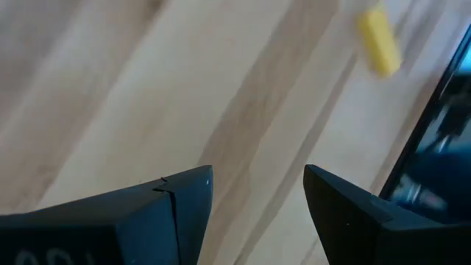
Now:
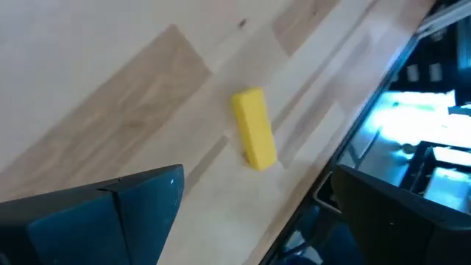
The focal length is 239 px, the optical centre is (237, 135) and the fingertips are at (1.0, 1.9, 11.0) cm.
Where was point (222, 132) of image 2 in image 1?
[353, 49]
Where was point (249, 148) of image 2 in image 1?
[377, 58]
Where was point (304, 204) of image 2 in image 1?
[428, 110]
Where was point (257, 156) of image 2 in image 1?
[386, 62]
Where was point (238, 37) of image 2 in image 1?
out of view
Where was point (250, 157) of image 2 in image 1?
[379, 66]
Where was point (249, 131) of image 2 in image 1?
[376, 42]
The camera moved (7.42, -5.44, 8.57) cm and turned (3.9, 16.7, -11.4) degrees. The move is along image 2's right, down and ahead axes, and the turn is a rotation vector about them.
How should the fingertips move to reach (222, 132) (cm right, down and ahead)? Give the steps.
Same point in image 1: (353, 49)
Lens distortion: small
Corrected for the turn = (353, 49) rotated by (-3.9, -16.7, 11.4) degrees = (286, 89)
Shift in x = 286 - 222 = 64 px
Pixels from centre = 286 - 237 = 49 px
Depth = (focal length * move right - pixels from centre * move ahead) / shift = (239 * 7.42 - 49 * 8.57) / 64 = (1773.38 - 419.93) / 64 = 1353.45 / 64 = 21.1 cm
Right of the camera = (x - centre x) * depth / focal length = (222 - 237) * 21.1 / 239 = -1.3 cm
Down from the camera = (y - centre y) * depth / focal length = (132 - 135) * 21.1 / 239 = -0.3 cm
Offset = (right, down, depth) - fingertips = (-1.3, -0.3, 21.1) - (1.0, 1.9, 11.0) = (-2.3, -2.2, 10.1) cm
Between the fingers? no
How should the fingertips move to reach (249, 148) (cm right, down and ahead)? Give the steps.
Same point in image 1: (377, 58)
Lens distortion: small
Corrected for the turn = (377, 58) rotated by (-3.9, -16.7, 11.4) degrees = (303, 102)
Shift in x = 303 - 249 = 54 px
Pixels from centre = 303 - 237 = 66 px
Depth = (focal length * move right - pixels from centre * move ahead) / shift = (239 * 7.42 - 66 * 8.57) / 54 = (1773.38 - 565.62) / 54 = 1207.76 / 54 = 22.4 cm
Right of the camera = (x - centre x) * depth / focal length = (249 - 237) * 22.4 / 239 = 1.1 cm
Down from the camera = (y - centre y) * depth / focal length = (148 - 135) * 22.4 / 239 = 1.2 cm
Offset = (right, down, depth) - fingertips = (1.1, 1.2, 22.4) - (1.0, 1.9, 11.0) = (0.1, -0.7, 11.4) cm
Between the fingers? no
